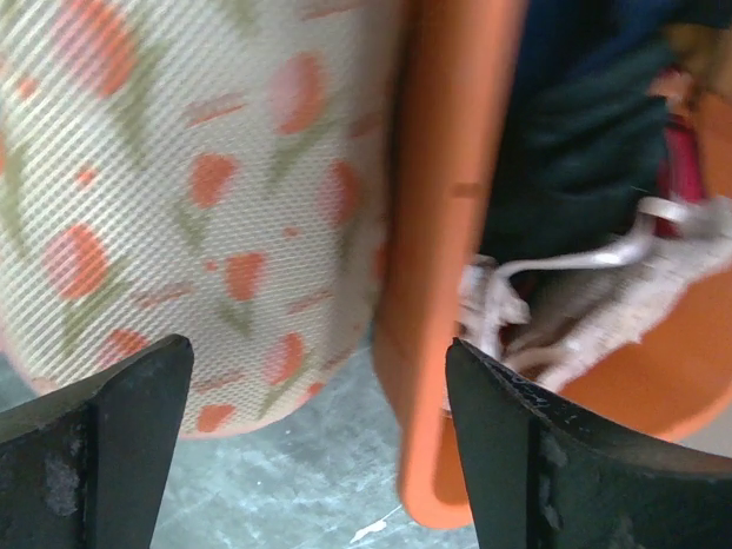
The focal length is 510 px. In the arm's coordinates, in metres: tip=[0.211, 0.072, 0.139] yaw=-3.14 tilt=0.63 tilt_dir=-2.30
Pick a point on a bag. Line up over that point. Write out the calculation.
Bag: at (181, 176)
Going straight down, the gripper lands at: (243, 258)
Offset right in the image ≈ -0.022 m
Offset up in the image ≈ 0.038 m
Image right, in the arm's axes = (cos(yaw), sin(yaw)) = (cos(-3.14), sin(-3.14)) = (-1.000, -0.002)
Image up, in the arm's axes = (-sin(yaw), cos(yaw)) = (0.002, -1.000)
Move = offset right × image right + offset up × image up = -0.022 × (-1.000, -0.002) + 0.038 × (0.002, -1.000) = (0.022, -0.038) m
New position = tip + move = (0.211, 0.072) + (0.022, -0.038) = (0.233, 0.034) m
Length of the move = √(0.022² + (-0.038)²) = 0.044 m
Lined up before the move (within 0.02 m)? 0.044 ≥ 0.02, so no
